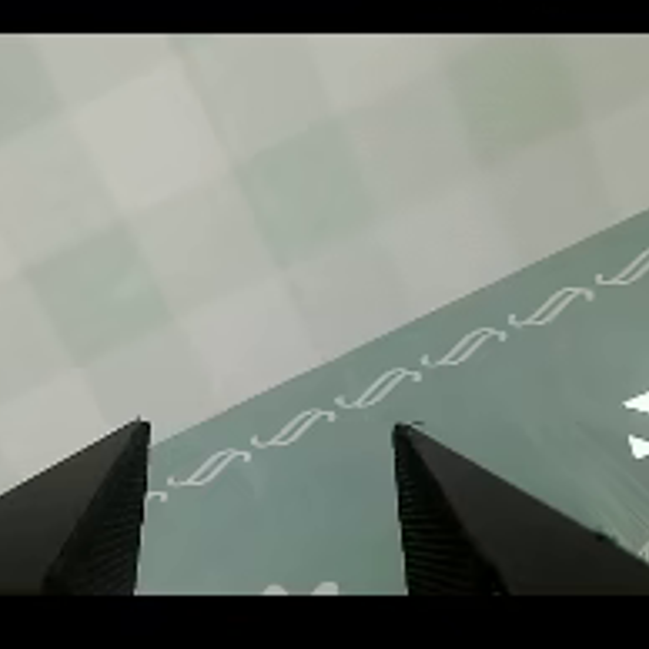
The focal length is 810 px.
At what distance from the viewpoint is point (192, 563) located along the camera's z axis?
12.22 inches

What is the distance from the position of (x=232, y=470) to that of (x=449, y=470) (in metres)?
0.21

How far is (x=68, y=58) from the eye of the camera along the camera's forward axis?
0.25 meters

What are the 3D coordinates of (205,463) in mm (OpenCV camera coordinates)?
(-45, 52, 300)

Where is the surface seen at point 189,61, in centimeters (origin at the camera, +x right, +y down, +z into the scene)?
(-4.4, -8.6, 26.0)

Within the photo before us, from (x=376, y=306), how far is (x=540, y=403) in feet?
0.25

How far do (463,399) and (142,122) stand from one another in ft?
0.51

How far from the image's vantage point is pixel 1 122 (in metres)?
0.26

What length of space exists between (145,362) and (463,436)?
0.12 metres

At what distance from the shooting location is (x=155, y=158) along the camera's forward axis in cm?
26.7

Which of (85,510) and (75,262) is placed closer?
(85,510)

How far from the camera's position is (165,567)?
0.31 meters

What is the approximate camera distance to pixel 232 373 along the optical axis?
11.49 inches

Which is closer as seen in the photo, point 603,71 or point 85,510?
point 85,510

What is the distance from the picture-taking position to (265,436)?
300 millimetres

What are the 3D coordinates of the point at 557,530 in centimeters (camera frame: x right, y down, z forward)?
(2.4, 2.1, 8.5)

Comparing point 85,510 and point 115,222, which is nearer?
point 85,510

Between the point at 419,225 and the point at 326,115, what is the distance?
5.1 centimetres

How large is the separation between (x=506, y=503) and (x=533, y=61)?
0.22 metres

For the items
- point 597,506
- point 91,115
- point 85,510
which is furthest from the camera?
point 597,506

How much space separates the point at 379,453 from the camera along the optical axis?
12.19 inches

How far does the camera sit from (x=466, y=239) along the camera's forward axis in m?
0.29

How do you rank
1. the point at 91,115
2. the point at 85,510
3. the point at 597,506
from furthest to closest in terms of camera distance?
the point at 597,506
the point at 91,115
the point at 85,510
